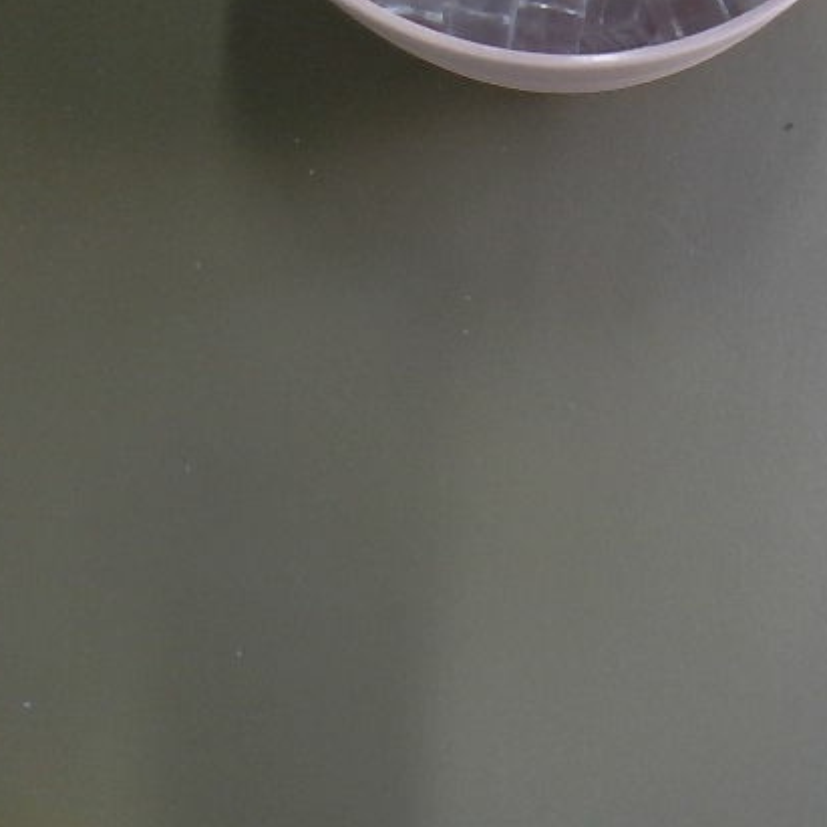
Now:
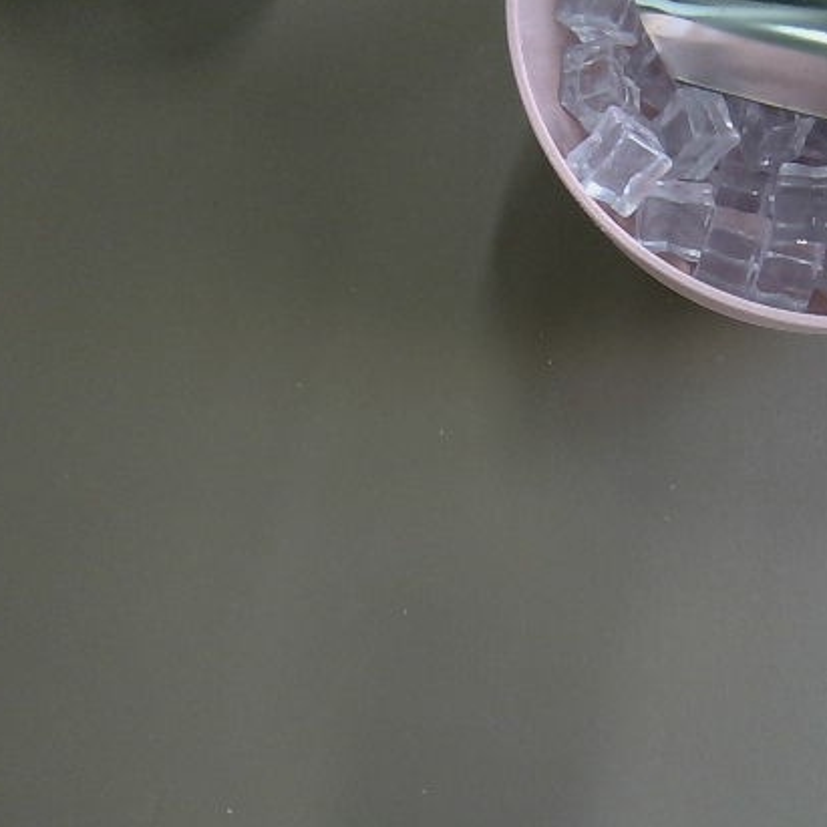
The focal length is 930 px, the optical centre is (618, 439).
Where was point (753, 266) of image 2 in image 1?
[506, 20]
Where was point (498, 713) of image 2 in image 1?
[308, 562]
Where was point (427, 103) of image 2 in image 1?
out of view
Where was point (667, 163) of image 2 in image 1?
out of view
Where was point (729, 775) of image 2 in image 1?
[563, 591]
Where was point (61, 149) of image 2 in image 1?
out of view
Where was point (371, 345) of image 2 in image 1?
[99, 173]
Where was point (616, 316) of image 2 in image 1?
[381, 112]
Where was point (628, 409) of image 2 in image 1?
[409, 216]
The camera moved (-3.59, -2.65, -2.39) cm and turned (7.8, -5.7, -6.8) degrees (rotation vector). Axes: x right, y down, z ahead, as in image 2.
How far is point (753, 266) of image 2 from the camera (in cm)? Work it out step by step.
Match in image 1: (506, 20)
Lens distortion: small
Corrected for the turn = (506, 20) rotated by (-7.8, 5.7, 6.8) degrees = (643, 161)
Disparity in x = 643 - 753 = -110 px
Pixels from centre = 643 - 618 = 25 px
Depth = (focal length * move right - pixels from centre * move ahead) / disparity = (930 * (-3.59) - 25 * (-2.39)) / (-110) = (-3338.7 - (-59.75)) / (-110) = -3278.95 / (-110) = 29.8 cm
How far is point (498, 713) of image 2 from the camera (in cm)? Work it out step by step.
Match in image 1: (308, 562)
Lens distortion: small
Corrected for the turn = (308, 562) rotated by (-7.8, 5.7, 6.8) degrees = (382, 656)
Disparity in x = 382 - 498 = -116 px
Pixels from centre = 382 - 618 = -236 px
Depth = (focal length * move right - pixels from centre * move ahead) / disparity = (930 * (-3.59) - (-236) * (-2.39)) / (-116) = (-3338.7 - 564.04) / (-116) = -3902.74 / (-116) = 33.6 cm
